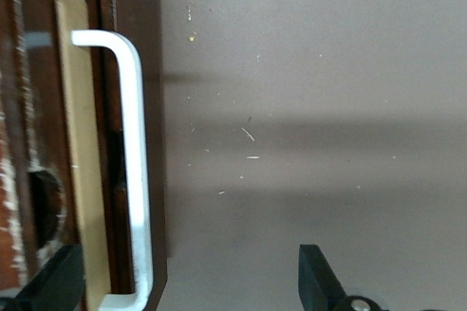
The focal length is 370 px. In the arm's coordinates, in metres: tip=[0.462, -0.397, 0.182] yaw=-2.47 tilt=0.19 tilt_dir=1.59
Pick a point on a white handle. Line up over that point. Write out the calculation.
White handle: at (117, 306)
Going straight down, the gripper lands at: (225, 133)
Offset right in the image ≈ -0.051 m
Offset up in the image ≈ -0.058 m
Image right, in the arm's axes = (cos(yaw), sin(yaw)) = (cos(-2.47), sin(-2.47)) = (-0.783, -0.622)
Image up, in the arm's axes = (-sin(yaw), cos(yaw)) = (0.622, -0.783)
Move = offset right · image right + offset up · image up = -0.051 · (-0.783, -0.622) + (-0.058) · (0.622, -0.783) = (0.004, 0.077) m
Goal = tip + move = (0.462, -0.397) + (0.004, 0.077) = (0.466, -0.320) m
Distance to move = √(0.004² + 0.077²) = 0.077 m
Lined up before the move (within 0.02 m)? 0.077 ≥ 0.02, so no
